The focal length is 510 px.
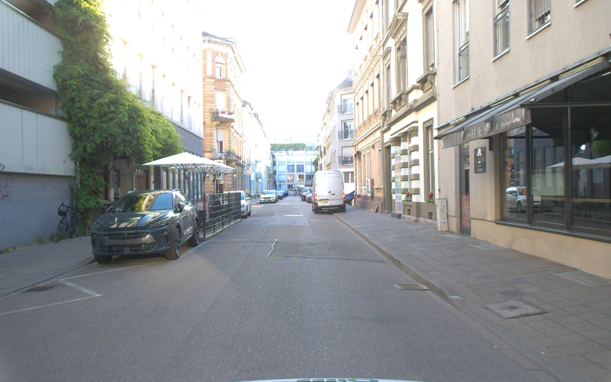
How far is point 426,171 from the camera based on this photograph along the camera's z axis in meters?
18.9

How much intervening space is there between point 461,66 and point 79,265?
36.8ft

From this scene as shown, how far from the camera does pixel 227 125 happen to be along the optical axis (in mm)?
55373

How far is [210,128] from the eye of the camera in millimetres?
54047

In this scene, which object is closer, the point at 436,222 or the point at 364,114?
the point at 436,222

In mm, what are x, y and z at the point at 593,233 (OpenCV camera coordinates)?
(4565, 699, 8290)

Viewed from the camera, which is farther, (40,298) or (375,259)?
(375,259)

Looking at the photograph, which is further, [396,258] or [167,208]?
[167,208]

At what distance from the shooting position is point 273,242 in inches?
617

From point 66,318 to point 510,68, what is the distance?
9663 millimetres

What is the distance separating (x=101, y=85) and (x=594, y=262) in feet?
47.8

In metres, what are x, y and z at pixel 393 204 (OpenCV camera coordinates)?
(3.97, 0.76, 24.63)

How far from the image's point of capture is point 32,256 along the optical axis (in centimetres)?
1231

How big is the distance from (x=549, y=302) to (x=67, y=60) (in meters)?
15.0

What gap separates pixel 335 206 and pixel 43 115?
19446 mm

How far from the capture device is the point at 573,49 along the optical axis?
28.2 feet

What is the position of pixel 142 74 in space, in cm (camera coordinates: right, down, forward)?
(-798, -516, 2446)

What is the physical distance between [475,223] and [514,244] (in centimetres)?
247

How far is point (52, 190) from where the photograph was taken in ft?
49.4

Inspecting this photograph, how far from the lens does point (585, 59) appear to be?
8.26 m

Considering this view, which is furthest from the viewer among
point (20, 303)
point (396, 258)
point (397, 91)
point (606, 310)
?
point (397, 91)

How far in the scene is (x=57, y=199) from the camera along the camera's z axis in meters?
15.4

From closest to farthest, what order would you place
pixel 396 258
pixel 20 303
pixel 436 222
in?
pixel 20 303 < pixel 396 258 < pixel 436 222
